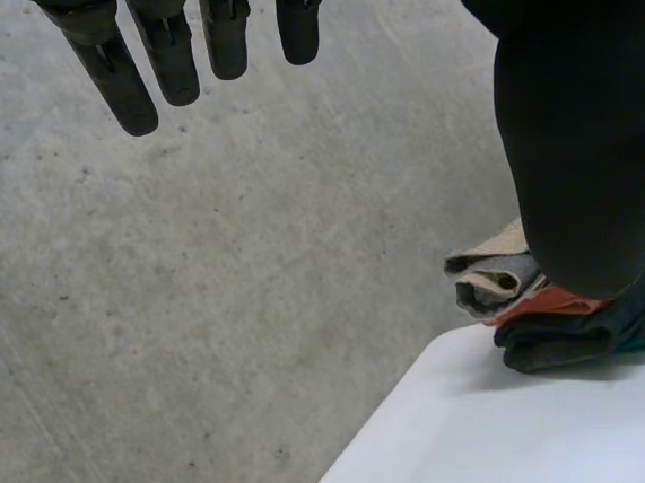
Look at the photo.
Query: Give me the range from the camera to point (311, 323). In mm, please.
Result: 774mm or so.
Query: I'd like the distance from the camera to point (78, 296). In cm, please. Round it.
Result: 57cm from the camera.
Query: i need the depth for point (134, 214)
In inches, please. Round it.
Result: Estimated at 25in.
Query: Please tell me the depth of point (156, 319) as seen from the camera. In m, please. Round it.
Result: Point (156, 319) sits about 0.62m away.
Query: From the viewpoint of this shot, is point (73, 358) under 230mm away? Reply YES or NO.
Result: NO
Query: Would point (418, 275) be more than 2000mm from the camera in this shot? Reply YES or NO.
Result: NO
